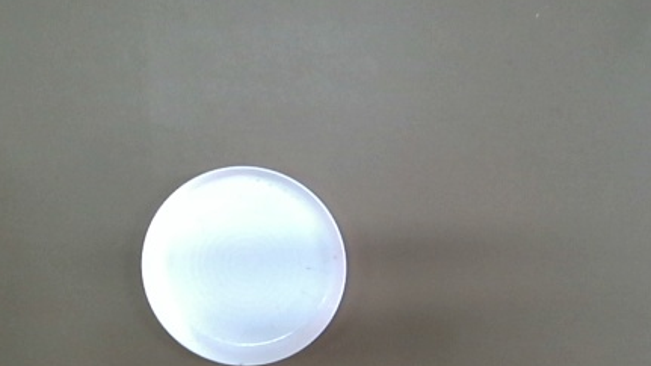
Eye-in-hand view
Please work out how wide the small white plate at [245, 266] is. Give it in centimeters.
18.5
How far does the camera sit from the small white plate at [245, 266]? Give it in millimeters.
547
